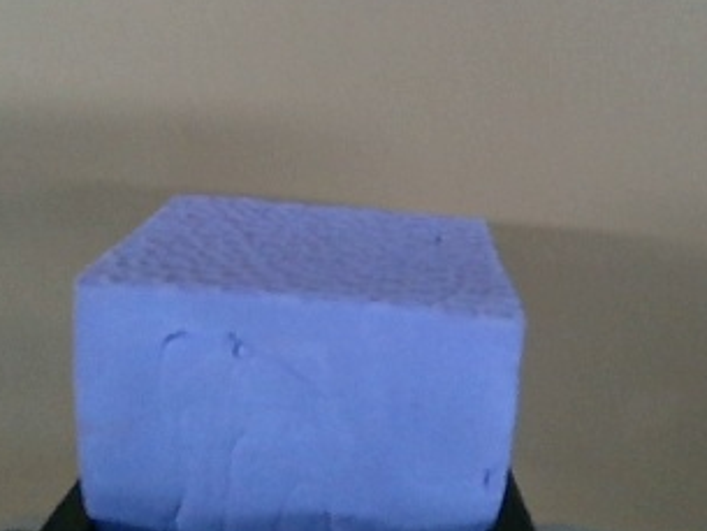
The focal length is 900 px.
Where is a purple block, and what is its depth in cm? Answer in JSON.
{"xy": [300, 372], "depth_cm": 11.0}
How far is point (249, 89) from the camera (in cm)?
23.1
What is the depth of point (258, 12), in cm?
22.7
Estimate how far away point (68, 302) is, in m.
0.250
